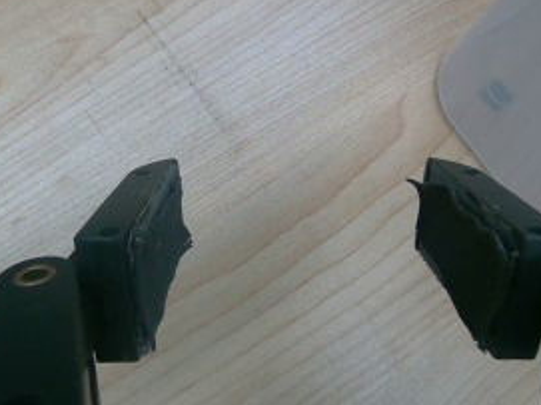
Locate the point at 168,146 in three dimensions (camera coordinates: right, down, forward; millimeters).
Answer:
(-39, -22, 168)

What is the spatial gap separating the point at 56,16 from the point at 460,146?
0.571 ft

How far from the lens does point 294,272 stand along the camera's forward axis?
0.164 m

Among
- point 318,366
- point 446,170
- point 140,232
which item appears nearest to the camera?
point 140,232

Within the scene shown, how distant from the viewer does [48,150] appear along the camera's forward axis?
0.163m

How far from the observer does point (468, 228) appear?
0.088m

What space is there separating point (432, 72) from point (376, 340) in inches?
4.53

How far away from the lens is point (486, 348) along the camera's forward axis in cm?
8.4

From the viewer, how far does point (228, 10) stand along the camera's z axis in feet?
0.598

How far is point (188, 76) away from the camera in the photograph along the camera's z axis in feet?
0.573

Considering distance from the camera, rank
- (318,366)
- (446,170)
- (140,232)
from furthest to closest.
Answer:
(318,366) → (446,170) → (140,232)

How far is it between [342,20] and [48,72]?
123mm

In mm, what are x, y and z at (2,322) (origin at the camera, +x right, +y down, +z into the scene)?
(-38, 17, 61)

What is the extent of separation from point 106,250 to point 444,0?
0.623 feet

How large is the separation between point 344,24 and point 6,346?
0.175 meters

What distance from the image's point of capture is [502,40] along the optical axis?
0.192m

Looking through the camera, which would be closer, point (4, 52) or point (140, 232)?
point (140, 232)

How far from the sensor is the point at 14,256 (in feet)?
0.507

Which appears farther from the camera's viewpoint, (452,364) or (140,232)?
(452,364)

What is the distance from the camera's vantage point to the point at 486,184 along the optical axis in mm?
93

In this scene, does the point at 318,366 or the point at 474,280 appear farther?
the point at 318,366

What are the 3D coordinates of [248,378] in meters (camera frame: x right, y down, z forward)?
(-0.008, 0.063, 0.155)

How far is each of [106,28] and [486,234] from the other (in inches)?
6.35
